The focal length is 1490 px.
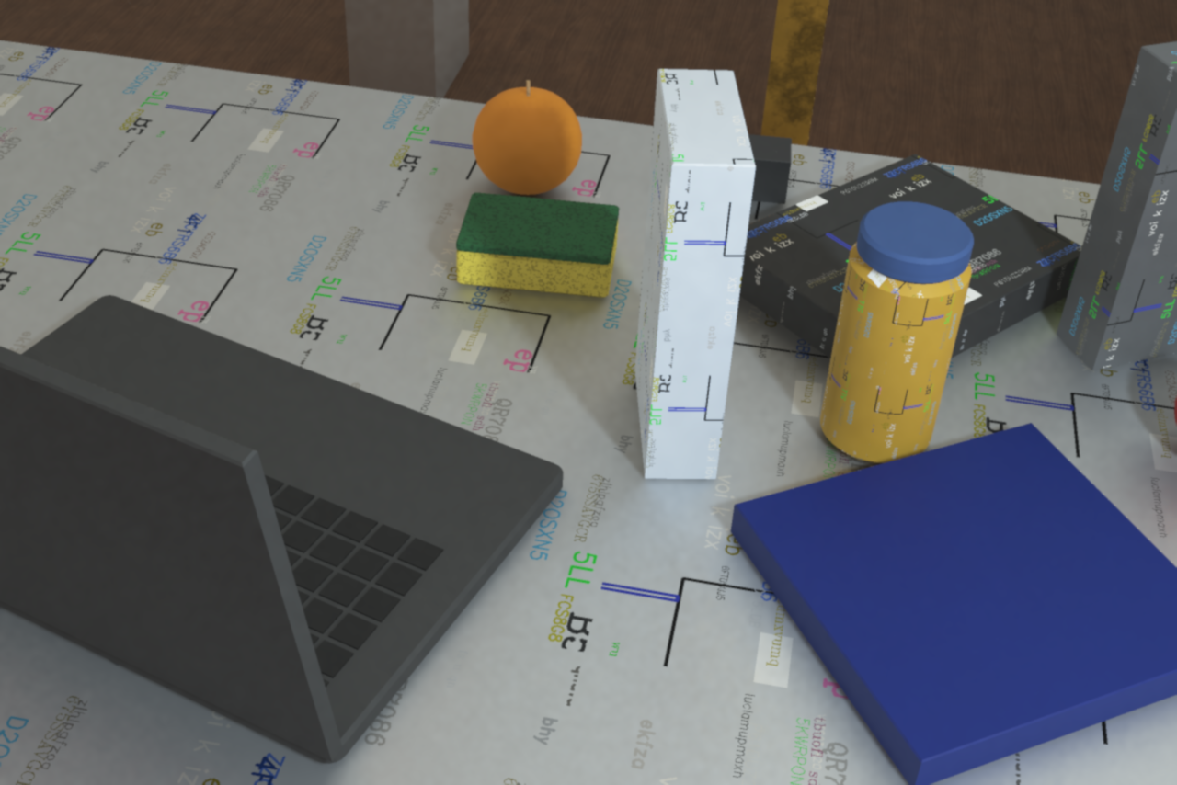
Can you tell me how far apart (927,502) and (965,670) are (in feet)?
0.36

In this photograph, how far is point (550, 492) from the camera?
2.500ft

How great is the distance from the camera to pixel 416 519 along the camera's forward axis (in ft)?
2.42

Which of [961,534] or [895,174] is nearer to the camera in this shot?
[961,534]

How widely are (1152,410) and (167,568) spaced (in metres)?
0.56

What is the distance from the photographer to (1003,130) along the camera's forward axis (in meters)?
2.94

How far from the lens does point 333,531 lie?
73.0 cm

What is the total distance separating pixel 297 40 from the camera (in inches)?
122.97

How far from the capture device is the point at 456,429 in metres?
0.79

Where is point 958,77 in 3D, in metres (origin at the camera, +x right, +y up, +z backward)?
(0.775, 0.660, -3.115)

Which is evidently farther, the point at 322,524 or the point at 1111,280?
the point at 1111,280

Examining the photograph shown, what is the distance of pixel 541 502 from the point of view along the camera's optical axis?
29.74 inches

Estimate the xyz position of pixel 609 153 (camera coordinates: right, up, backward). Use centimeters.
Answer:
(1.5, 17.0, -105.4)

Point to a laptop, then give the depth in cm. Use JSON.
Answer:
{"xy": [200, 535], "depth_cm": 54.1}

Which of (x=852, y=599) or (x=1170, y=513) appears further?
(x=1170, y=513)

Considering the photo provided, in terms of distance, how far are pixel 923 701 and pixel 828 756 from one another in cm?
4.8

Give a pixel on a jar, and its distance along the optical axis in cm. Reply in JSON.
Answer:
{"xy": [896, 330], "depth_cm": 74.3}

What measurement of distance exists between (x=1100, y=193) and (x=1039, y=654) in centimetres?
29.6

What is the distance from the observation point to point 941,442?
2.693 ft
